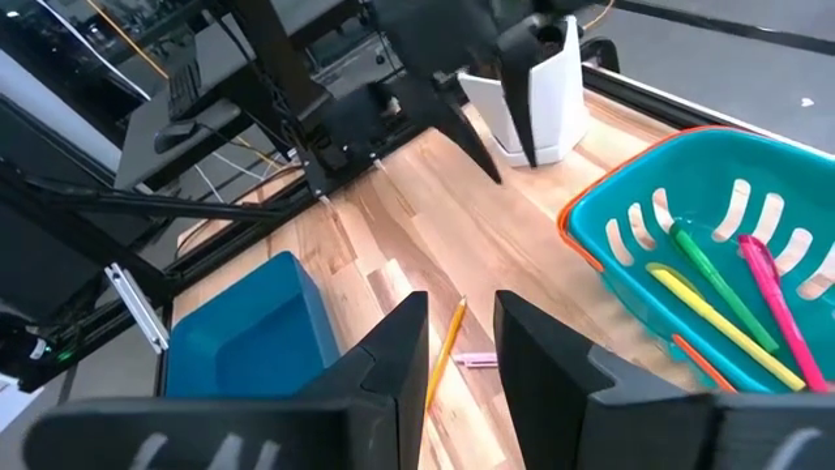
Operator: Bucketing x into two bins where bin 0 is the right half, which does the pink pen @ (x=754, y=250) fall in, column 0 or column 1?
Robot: Column 0.
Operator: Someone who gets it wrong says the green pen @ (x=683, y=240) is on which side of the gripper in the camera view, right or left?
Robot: Left.
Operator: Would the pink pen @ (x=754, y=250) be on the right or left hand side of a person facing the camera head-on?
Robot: Left.
